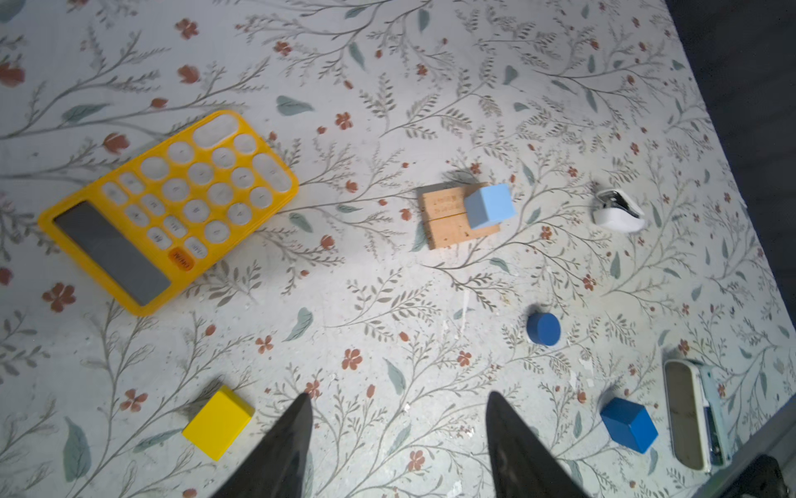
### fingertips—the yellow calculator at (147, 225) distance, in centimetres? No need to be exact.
21 centimetres

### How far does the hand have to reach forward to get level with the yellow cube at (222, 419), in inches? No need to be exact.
2 inches

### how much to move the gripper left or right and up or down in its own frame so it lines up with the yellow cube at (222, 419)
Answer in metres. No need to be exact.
Left by 0.12 metres, then down by 0.09 metres

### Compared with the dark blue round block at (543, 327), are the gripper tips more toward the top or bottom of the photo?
Bottom

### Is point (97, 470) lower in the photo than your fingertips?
Yes

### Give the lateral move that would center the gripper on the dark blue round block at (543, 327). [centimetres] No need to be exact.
Right by 15 centimetres

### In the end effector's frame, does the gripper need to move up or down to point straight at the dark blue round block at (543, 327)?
Down

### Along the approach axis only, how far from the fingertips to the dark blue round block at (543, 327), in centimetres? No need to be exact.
15 centimetres

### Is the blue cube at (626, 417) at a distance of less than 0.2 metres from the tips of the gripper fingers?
No

